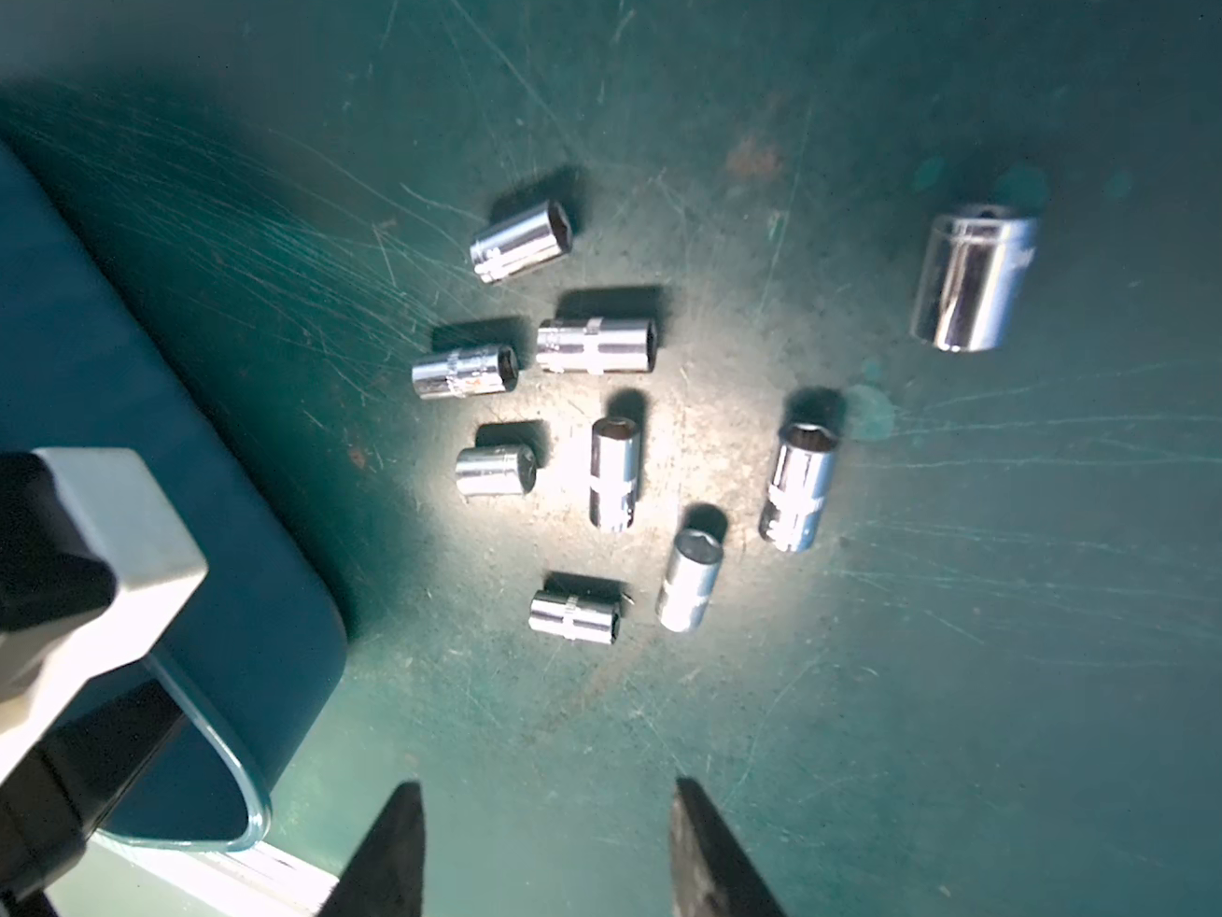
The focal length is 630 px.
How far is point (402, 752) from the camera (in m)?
0.266
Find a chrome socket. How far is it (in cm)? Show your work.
Position in the image: (808, 443)
Edges: (782, 549), (812, 424)
Span in pixels = √((812 − 782)² + (549 − 424)²) = 129 px
True span ≈ 2.7 cm
Distance = focal length × true span / span in pixels = 630 × 2.7 / 129 = 13.2 cm
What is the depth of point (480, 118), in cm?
13.4
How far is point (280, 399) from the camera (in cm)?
19.4
